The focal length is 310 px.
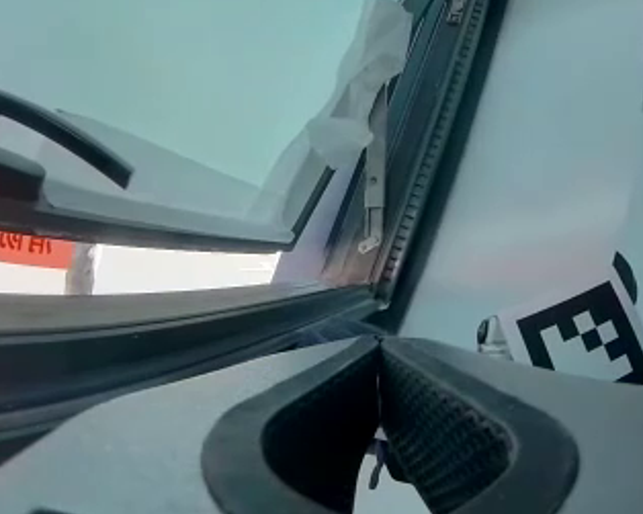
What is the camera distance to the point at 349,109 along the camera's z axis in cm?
38.8

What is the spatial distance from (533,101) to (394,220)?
0.294 m

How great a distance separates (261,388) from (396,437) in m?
0.054

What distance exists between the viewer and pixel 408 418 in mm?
95

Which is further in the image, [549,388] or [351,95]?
[351,95]

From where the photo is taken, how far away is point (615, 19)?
27.5 cm

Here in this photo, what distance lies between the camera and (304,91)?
1.219 ft

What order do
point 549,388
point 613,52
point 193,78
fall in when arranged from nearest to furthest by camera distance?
point 549,388
point 193,78
point 613,52

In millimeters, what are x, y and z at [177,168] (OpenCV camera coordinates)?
(-155, -87, 310)

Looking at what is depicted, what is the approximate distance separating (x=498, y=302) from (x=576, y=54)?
1.387 ft

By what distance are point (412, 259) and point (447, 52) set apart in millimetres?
333

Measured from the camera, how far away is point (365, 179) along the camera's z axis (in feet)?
1.492

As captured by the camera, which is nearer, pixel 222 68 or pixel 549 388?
pixel 549 388

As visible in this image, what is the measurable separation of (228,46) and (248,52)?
1.10 inches

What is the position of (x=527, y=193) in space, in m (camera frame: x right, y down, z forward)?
(0.294, -0.081, 0.376)

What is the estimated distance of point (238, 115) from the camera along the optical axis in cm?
32.5

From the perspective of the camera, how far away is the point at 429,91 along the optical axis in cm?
40.1

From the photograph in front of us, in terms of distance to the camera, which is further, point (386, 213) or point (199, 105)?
point (386, 213)

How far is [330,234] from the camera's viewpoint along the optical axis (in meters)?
0.511

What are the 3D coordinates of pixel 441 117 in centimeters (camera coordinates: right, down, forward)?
(16.8, -19.4, 38.3)

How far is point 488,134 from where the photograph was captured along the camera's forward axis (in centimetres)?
40.1

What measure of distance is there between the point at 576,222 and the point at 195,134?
0.495 meters

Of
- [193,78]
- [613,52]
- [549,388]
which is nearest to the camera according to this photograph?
[549,388]
